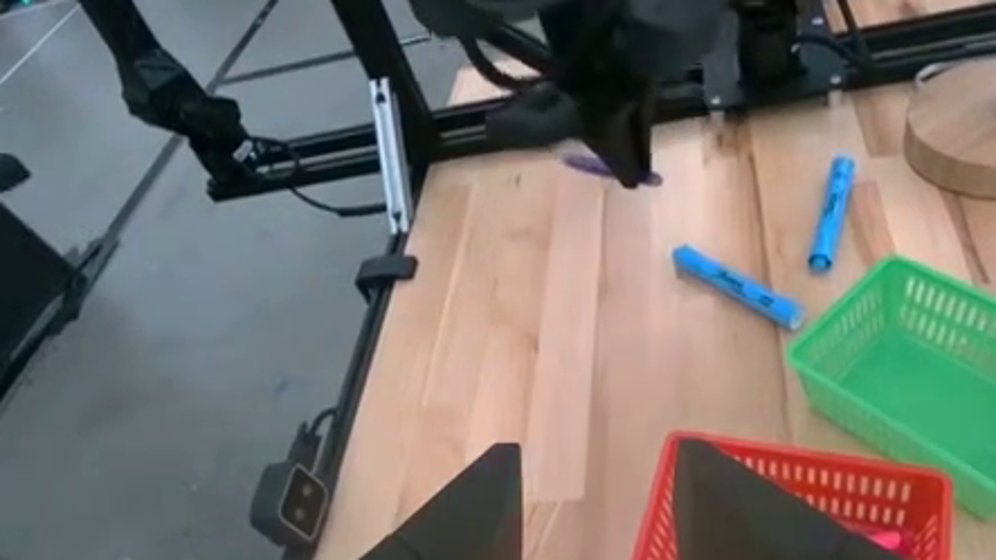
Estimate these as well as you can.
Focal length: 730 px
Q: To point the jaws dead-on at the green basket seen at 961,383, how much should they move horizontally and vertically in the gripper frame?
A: 26.5 centimetres to the right, 13.1 centimetres down
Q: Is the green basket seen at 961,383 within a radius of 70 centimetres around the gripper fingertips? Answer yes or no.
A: Yes
